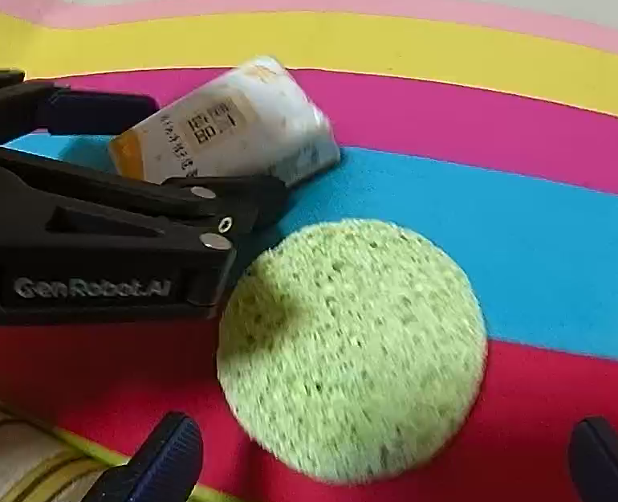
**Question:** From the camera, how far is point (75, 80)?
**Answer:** about 24.3 centimetres

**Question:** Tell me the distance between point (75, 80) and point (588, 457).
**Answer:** about 28.3 centimetres

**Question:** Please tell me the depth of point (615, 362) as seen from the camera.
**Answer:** about 12.5 centimetres

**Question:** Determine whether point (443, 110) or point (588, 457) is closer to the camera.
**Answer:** point (588, 457)

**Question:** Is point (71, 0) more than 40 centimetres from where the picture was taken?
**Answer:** no

